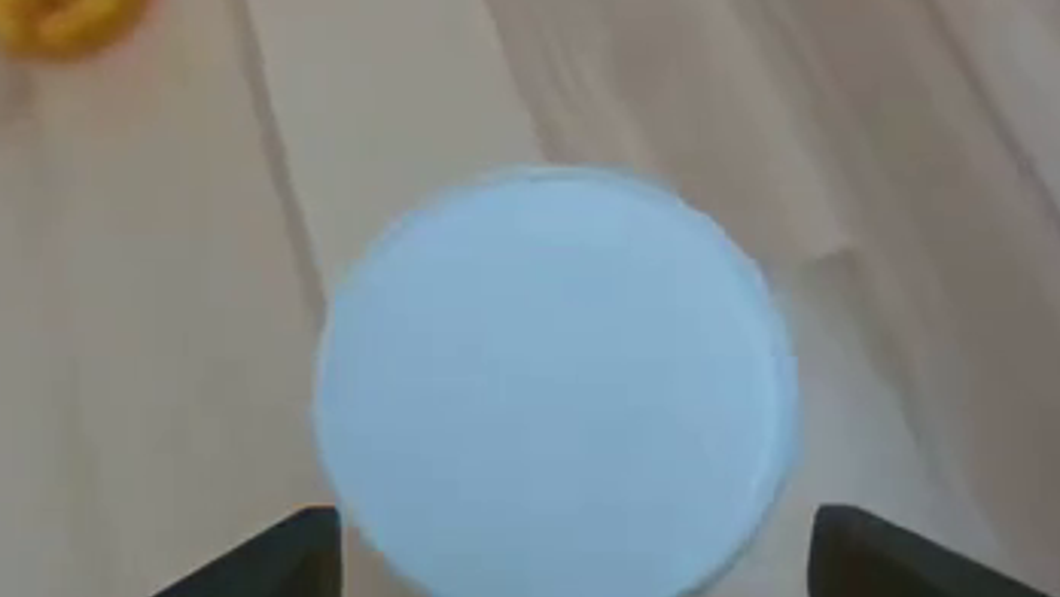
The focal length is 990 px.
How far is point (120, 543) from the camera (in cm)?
15.6
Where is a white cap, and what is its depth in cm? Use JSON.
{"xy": [558, 400], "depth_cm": 8.8}
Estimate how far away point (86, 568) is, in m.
0.155
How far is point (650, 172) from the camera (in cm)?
17.2
